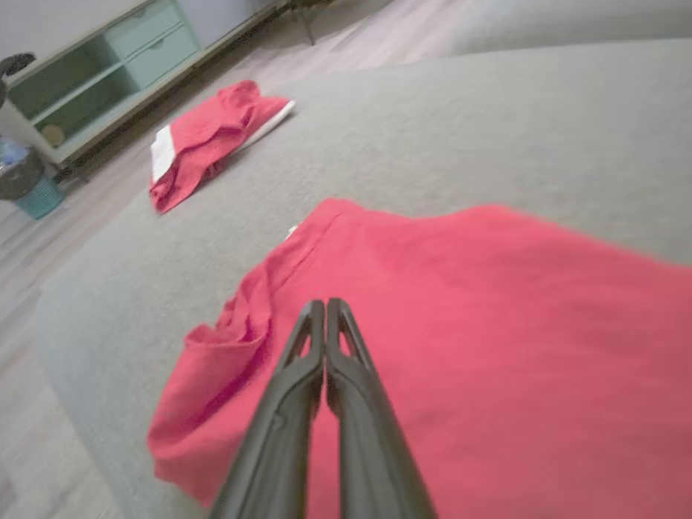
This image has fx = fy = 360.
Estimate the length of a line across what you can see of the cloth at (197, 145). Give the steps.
Real span ≈ 15.8 cm
Opposite edges: (151, 180), (262, 96)
Apparent span = √((262 - 151)² + (180 - 96)²) = 139 px
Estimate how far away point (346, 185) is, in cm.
26.7
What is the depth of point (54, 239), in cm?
153.3
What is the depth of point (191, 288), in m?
0.273
